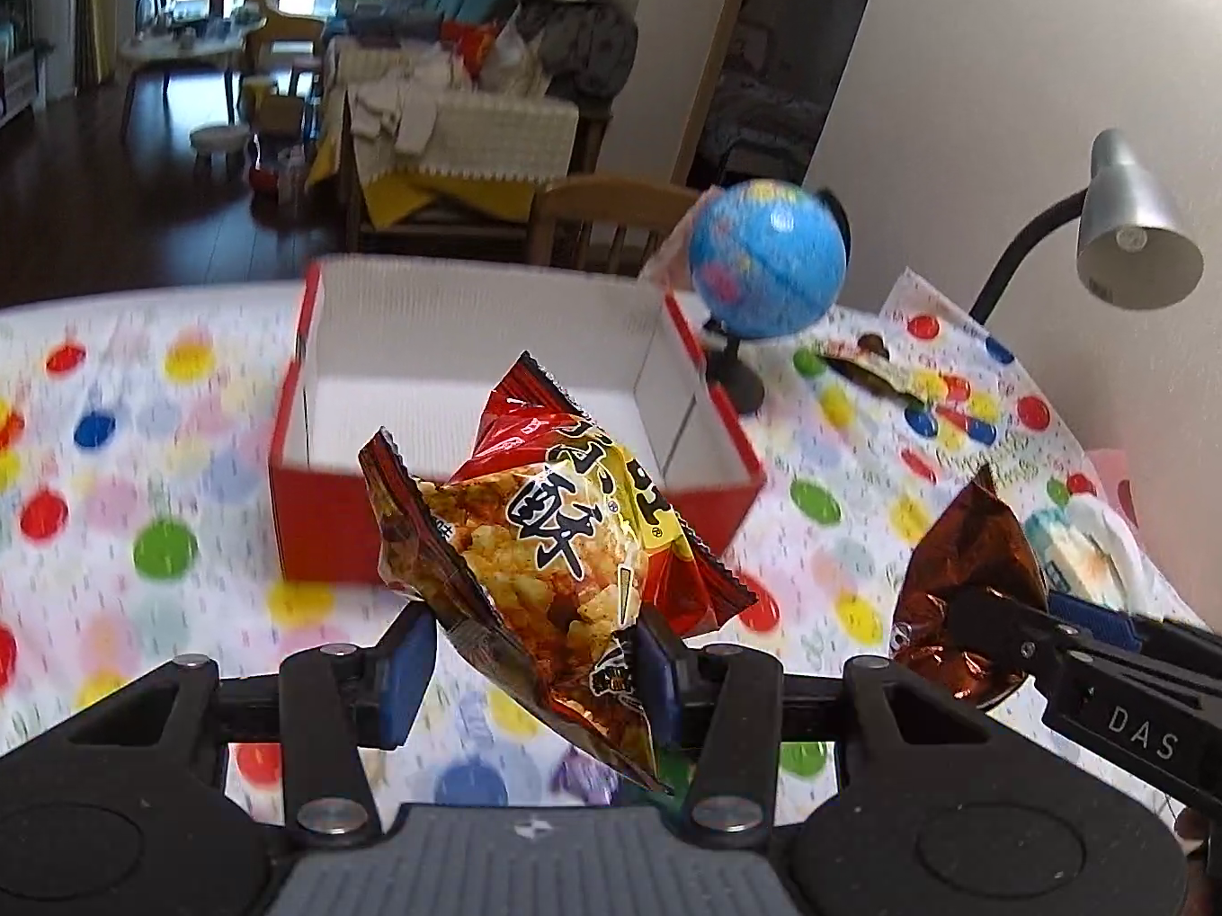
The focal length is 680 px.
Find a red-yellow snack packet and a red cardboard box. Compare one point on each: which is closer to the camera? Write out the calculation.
Red-yellow snack packet: at (549, 537), depth: about 13.6 cm
Red cardboard box: at (405, 345), depth: about 51.7 cm
Compare the depths: 13.6 < 51.7
Answer: red-yellow snack packet
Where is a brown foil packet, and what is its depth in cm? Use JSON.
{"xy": [975, 545], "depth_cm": 17.9}
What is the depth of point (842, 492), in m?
0.55
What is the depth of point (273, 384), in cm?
51.2
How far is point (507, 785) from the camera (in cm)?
32.4
